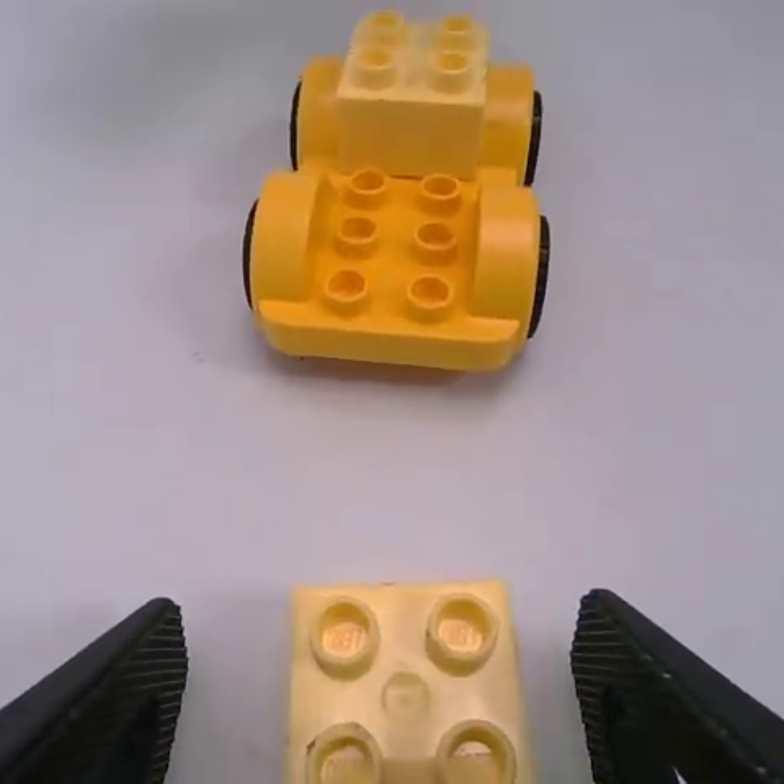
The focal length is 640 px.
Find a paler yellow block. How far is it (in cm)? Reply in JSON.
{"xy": [405, 673], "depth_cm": 8.4}
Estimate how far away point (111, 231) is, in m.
0.165
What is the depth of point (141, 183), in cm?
17.6
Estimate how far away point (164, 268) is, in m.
0.157
